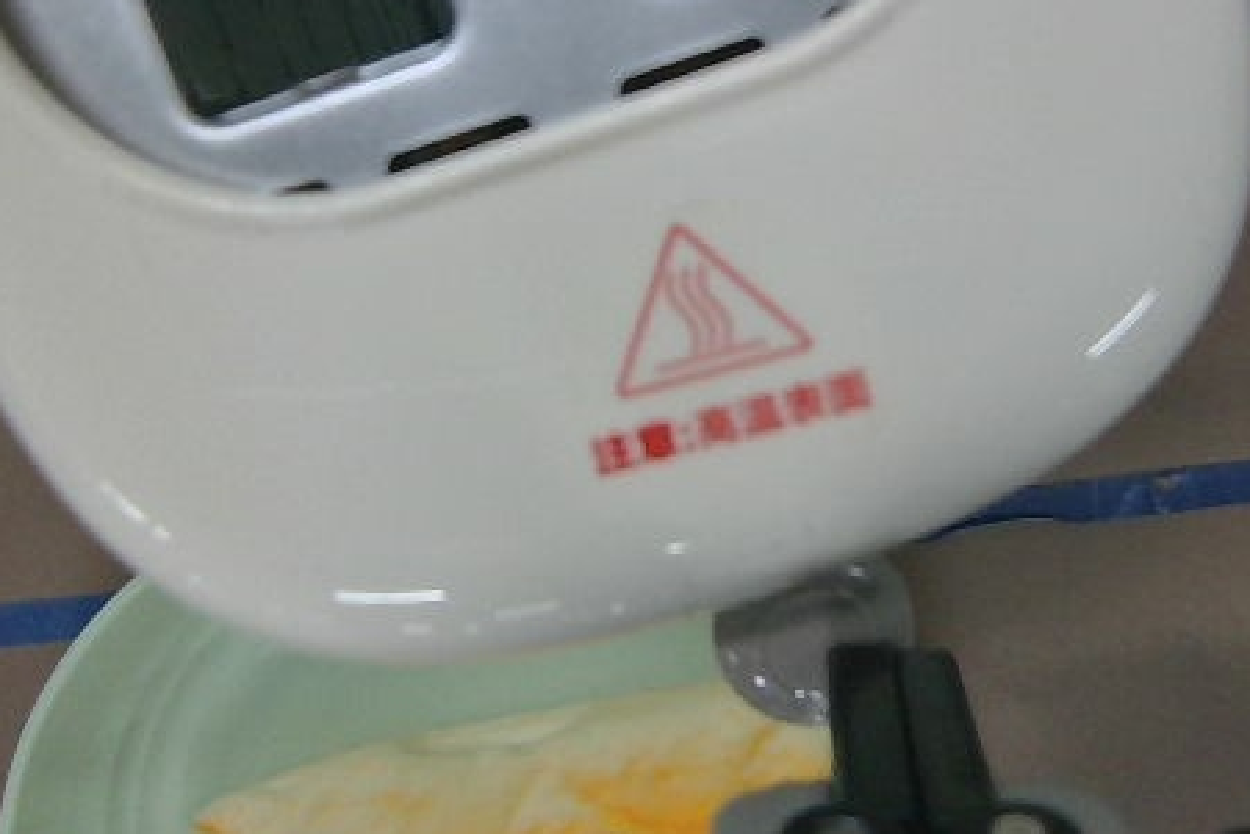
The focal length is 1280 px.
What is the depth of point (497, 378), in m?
0.114
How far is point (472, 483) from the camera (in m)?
0.116
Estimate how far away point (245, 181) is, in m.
0.115
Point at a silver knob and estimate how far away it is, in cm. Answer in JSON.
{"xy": [794, 655], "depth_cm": 14.5}
